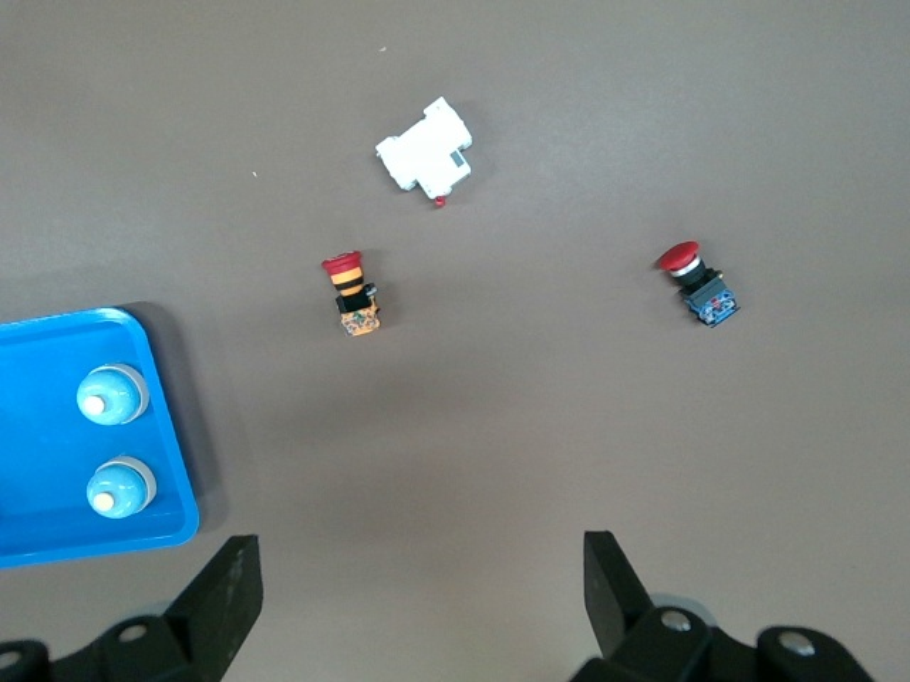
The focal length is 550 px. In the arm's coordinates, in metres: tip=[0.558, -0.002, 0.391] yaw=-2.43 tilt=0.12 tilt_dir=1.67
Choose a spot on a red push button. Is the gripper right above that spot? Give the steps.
Red push button: pixel (694, 280)
Spot straight below the gripper: (470, 318)
Gap right in the image ≈ 0.208 m
Gap up in the image ≈ 0.038 m
Image right, in the arm's axes = (cos(yaw), sin(yaw)) = (cos(-2.43), sin(-2.43)) = (-0.757, -0.653)
Image up, in the arm's axes = (-sin(yaw), cos(yaw)) = (0.653, -0.757)
Move = gap right · image right + gap up · image up = 0.208 · (-0.757, -0.653) + 0.038 · (0.653, -0.757) = (-0.133, -0.165) m
Goal = tip + move = (0.558, -0.002) + (-0.133, -0.165) = (0.425, -0.167) m
Length of the move = √((-0.133)² + (-0.165)²) = 0.212 m
Lined up (within 0.02 m)? 0.212 ≥ 0.02, so no
